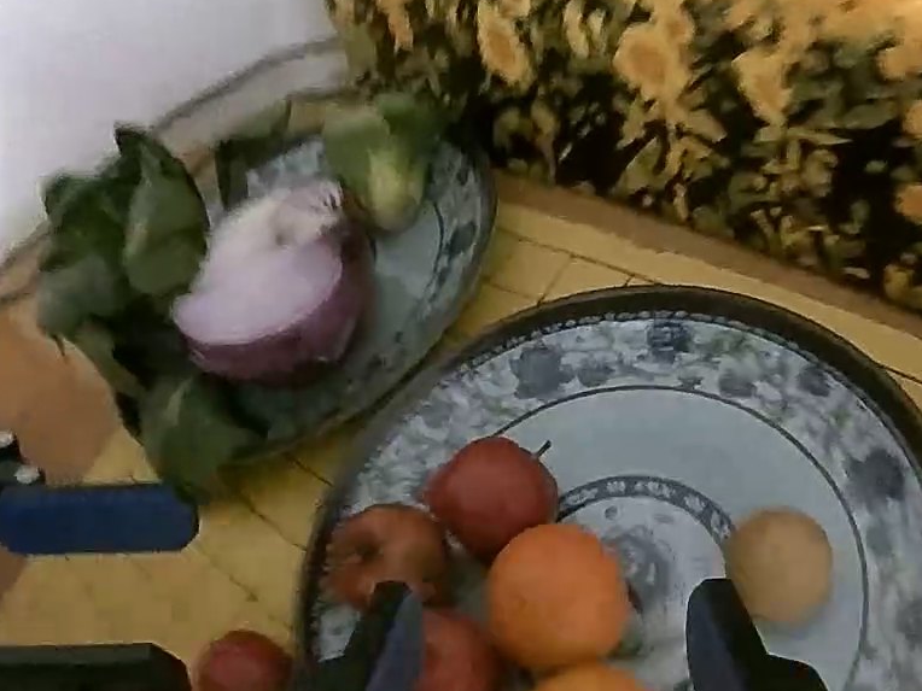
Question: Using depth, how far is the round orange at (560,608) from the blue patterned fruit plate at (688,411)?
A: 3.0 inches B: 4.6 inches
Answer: A

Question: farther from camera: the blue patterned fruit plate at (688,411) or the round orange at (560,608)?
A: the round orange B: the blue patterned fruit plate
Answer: B

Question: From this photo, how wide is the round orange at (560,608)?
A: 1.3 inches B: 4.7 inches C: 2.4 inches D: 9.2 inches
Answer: A

